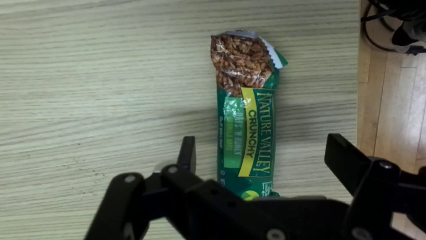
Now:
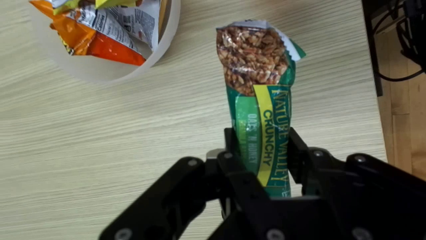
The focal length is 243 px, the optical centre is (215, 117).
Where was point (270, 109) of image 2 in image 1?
moved
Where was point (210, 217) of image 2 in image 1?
[51, 216]
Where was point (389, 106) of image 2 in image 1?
hidden
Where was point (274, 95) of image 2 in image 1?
moved
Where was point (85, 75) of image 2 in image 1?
out of view
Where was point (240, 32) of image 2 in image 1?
moved
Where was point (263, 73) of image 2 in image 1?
moved
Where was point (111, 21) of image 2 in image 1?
out of view
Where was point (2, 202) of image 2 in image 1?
out of view
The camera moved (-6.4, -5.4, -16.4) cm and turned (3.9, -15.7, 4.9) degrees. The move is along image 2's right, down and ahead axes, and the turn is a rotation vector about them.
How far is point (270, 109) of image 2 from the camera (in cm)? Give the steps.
Same point in image 1: it moved, so can't triangulate
Depth by eye ~ 14.8 cm
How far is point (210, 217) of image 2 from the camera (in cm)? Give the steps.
Same point in image 1: (51, 216)
Lens distortion: small
With the camera's turn undone = (51, 216) rotated by (-3.9, 15.7, -4.9) degrees = (140, 232)
Parallax in x = 140 - 210 = -70 px
Pixels from centre = 140 - 215 = -75 px
Depth = (focal length * move right - pixels from centre * move ahead) / parallax = (243 * (-6.4) - (-75) * (-16.4)) / (-70) = (-1555.2 - 1230) / (-70) = -2785.2 / (-70) = 39.8 cm
